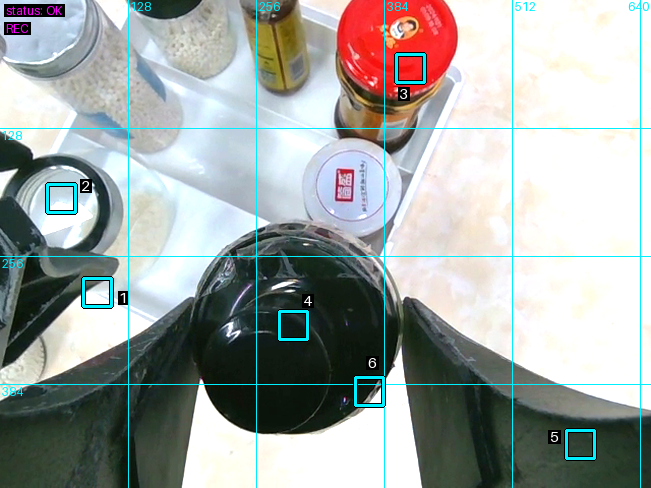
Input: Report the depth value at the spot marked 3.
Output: 9.4 inches
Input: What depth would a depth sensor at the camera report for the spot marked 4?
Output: 3.8 inches
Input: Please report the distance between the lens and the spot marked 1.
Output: 13.6 inches
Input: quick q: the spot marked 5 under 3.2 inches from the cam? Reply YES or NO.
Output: YES
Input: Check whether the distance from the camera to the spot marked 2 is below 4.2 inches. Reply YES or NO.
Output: NO
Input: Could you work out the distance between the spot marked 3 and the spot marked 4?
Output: 7.4 inches
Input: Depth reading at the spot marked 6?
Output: 4.7 inches
